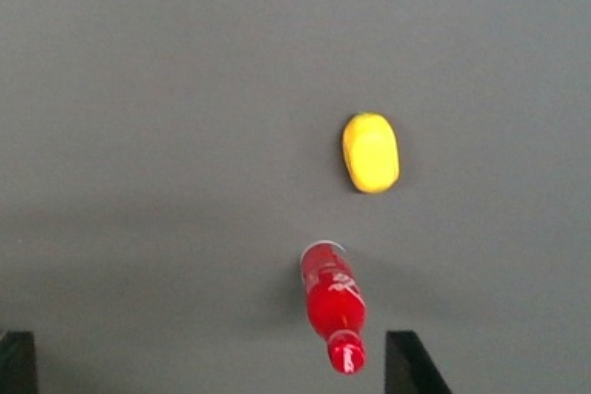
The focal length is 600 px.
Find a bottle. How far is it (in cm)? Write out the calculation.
Position in the image: (334, 303)
Edge pixels: (308, 318), (360, 298)
Apparent span = sqrt((360 - 308)^2 + (318 - 298)^2) = 56 px
Actual span: about 4.8 cm
Distance = focal length * actual span / apparent span = 600 * 4.8 / 56 = 51.4 cm
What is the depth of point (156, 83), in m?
0.604
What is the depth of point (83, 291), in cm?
65.1
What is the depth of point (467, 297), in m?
0.646
